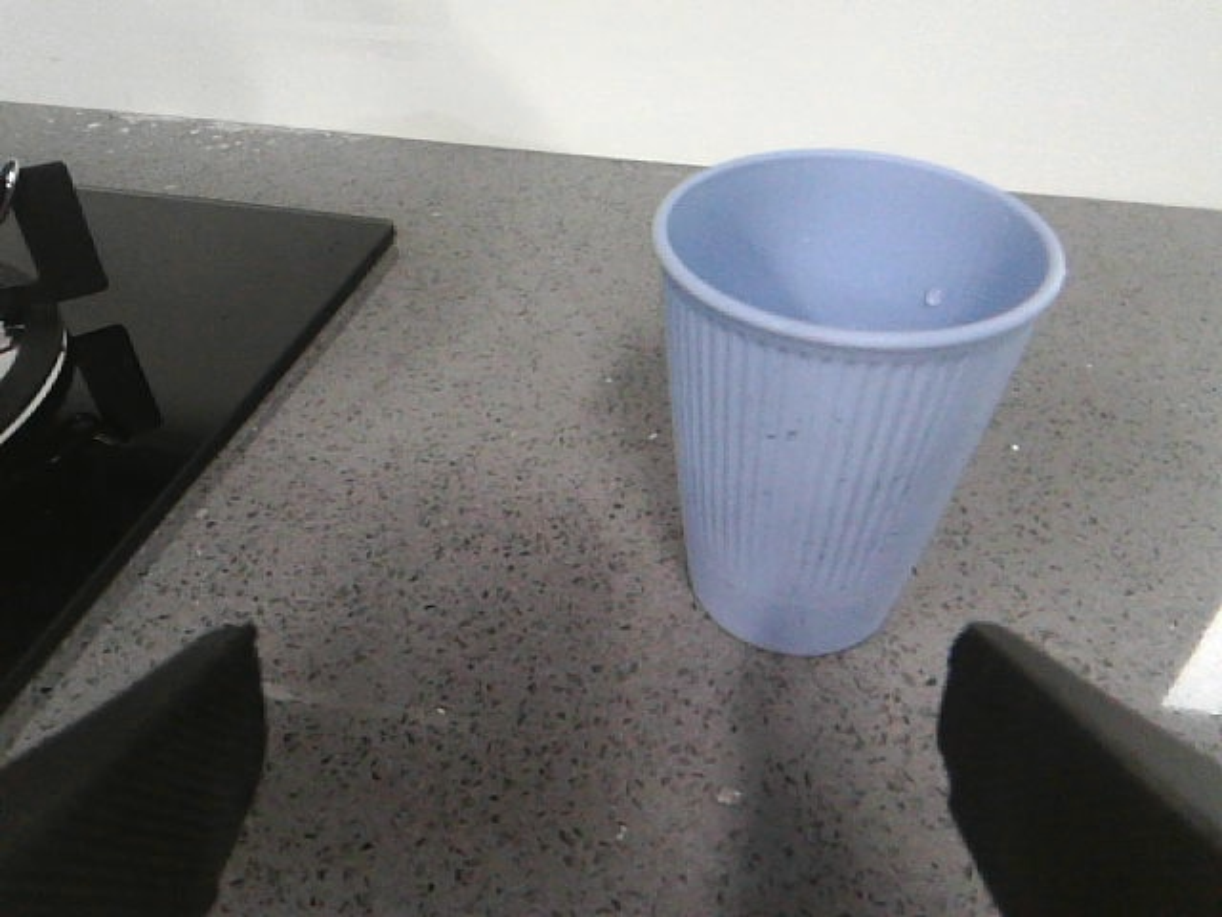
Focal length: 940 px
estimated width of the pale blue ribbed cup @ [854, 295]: 6.9 centimetres
